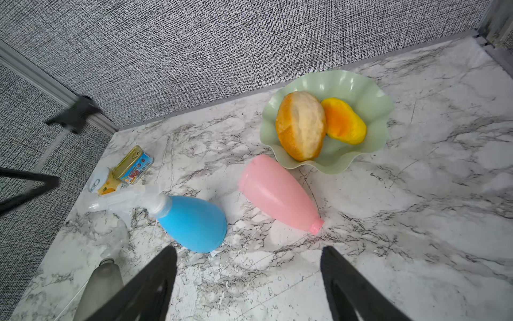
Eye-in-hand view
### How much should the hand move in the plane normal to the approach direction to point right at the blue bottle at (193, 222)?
The in-plane displacement from the gripper axis to the blue bottle at (193, 222) amounts to 93 mm left and 129 mm down.

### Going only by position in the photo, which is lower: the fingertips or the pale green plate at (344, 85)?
The fingertips are lower in the photo.

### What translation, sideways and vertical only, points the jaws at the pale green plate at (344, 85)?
188 mm right and 46 mm up, then it's aligned.

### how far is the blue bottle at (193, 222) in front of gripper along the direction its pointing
149 mm or so.

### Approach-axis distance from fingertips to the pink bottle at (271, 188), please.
Around 171 mm forward.

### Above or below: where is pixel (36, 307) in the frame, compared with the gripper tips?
In the frame, pixel (36, 307) is below the gripper tips.

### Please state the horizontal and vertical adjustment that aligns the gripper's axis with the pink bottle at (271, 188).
The in-plane displacement from the gripper axis to the pink bottle at (271, 188) amounts to 32 mm right and 83 mm down.

